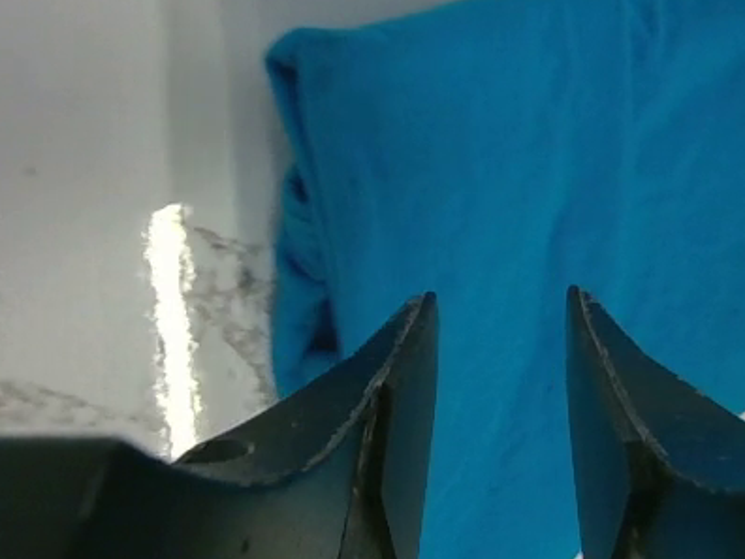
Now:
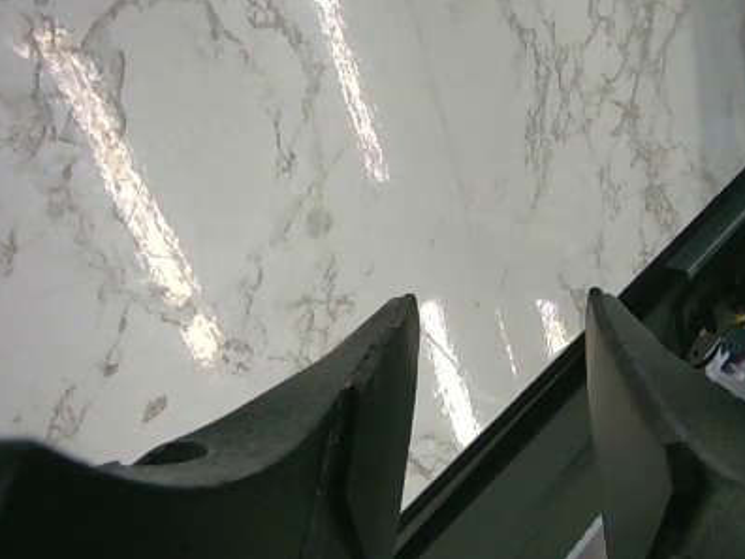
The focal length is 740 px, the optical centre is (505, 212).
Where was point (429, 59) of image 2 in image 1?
out of view
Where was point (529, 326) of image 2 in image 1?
out of view
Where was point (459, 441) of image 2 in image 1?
out of view
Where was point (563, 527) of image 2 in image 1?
out of view
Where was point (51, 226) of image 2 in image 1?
out of view
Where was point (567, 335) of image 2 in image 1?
out of view
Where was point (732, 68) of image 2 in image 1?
out of view
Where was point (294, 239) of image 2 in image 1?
out of view
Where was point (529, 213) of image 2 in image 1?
out of view
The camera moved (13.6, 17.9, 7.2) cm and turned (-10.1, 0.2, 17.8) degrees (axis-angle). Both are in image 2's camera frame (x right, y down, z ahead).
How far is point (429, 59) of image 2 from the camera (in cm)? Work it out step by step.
Match in image 1: out of view, so can't triangulate
Estimated depth ≈ 33.7 cm
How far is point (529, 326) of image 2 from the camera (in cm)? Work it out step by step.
Match in image 1: out of view, so can't triangulate
Estimated depth ≈ 43.3 cm
